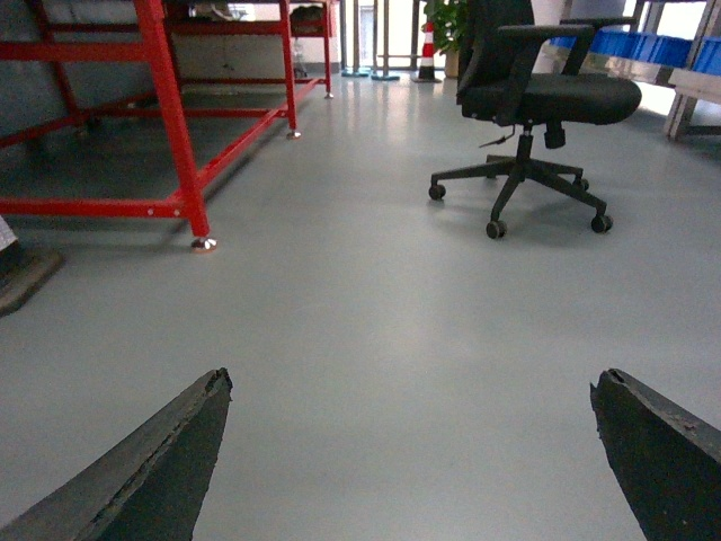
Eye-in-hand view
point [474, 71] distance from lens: 1424 mm.
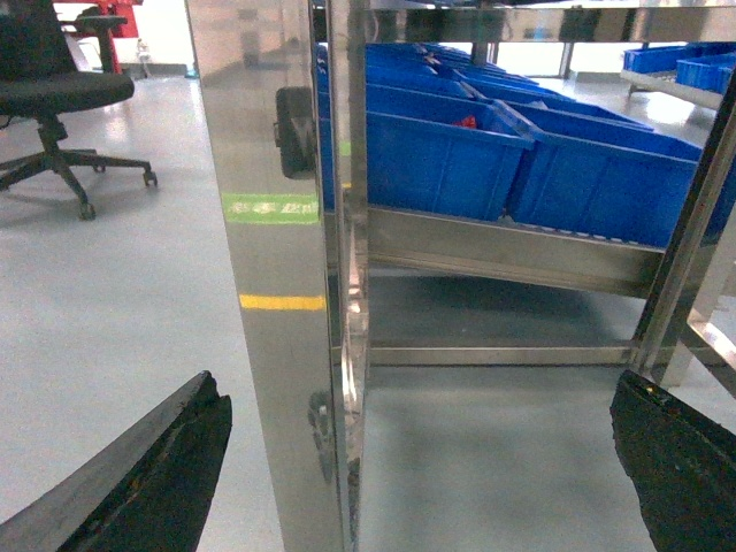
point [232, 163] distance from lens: 167 mm.
